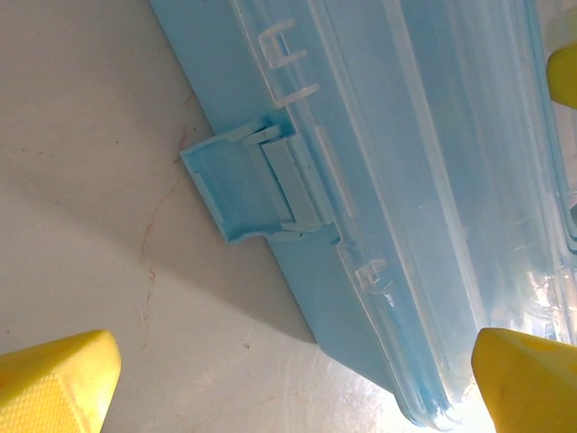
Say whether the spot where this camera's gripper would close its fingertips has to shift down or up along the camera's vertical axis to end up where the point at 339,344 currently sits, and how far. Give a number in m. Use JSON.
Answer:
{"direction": "down", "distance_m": 0.030}

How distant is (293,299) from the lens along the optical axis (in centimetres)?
20.0

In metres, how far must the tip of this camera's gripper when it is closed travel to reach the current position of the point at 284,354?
0.113

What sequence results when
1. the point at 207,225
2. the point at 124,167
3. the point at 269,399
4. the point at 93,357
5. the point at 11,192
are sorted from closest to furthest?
the point at 93,357 → the point at 11,192 → the point at 124,167 → the point at 207,225 → the point at 269,399

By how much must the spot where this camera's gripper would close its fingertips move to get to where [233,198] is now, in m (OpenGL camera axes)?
(-0.027, 0.043, -0.068)

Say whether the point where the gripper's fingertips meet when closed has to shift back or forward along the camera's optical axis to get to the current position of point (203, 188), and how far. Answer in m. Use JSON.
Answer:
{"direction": "forward", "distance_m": 0.068}

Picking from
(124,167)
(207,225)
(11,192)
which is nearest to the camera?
(11,192)

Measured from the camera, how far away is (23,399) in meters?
0.064

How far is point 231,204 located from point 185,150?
0.032 m

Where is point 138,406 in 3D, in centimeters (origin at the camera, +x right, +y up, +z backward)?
(-6.6, -8.4, -15.4)

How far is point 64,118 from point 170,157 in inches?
1.67

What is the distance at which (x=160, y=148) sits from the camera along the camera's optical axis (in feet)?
0.510

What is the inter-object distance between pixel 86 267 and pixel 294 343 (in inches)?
4.58

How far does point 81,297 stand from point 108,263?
0.053ft

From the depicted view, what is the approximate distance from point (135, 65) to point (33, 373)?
0.408ft

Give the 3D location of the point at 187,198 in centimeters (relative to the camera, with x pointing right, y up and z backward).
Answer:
(-4.7, 0.8, -16.4)

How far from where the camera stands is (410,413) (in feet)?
0.518

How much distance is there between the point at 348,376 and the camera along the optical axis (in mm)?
228

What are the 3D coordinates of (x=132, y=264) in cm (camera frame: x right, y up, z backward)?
(-6.7, -2.1, -15.2)

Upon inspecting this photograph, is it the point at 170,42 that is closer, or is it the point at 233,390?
the point at 170,42

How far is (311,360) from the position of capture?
20.9 cm

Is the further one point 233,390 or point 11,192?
point 233,390

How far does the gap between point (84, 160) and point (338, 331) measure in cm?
13.6

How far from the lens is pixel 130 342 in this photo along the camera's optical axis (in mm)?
152

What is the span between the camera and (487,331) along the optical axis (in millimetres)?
88

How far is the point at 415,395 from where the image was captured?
153 millimetres

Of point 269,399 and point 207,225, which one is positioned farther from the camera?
point 269,399
